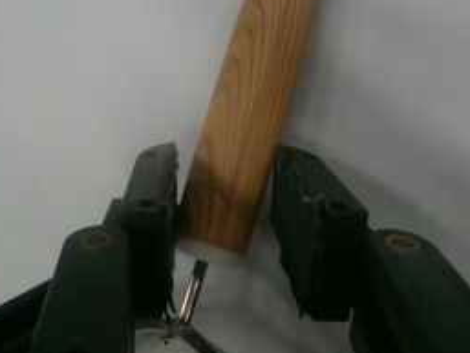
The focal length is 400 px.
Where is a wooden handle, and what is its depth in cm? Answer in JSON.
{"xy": [244, 123], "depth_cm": 9.2}
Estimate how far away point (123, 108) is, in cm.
13.6
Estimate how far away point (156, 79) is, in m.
0.134
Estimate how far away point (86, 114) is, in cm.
13.9
